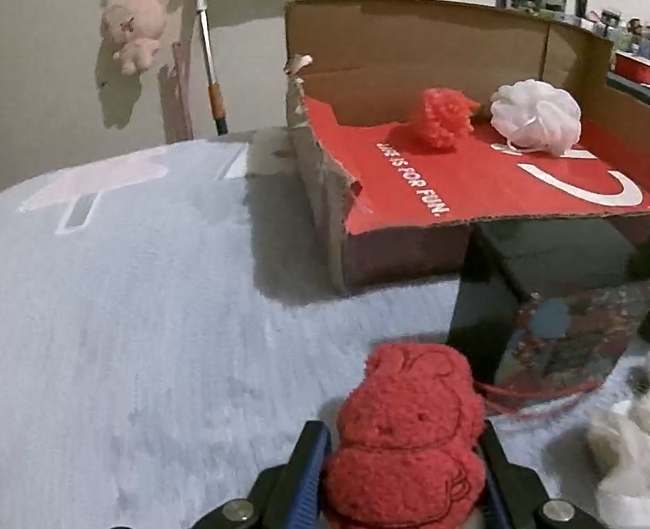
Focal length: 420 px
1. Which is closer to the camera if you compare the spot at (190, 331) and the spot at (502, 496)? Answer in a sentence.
The spot at (502, 496) is the nearer one.
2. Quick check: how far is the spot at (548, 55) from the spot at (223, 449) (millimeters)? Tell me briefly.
488 millimeters or so.
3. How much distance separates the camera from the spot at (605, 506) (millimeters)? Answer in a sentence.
It's about 95 millimeters away.
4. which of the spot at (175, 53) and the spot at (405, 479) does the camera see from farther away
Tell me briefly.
Farther: the spot at (175, 53)
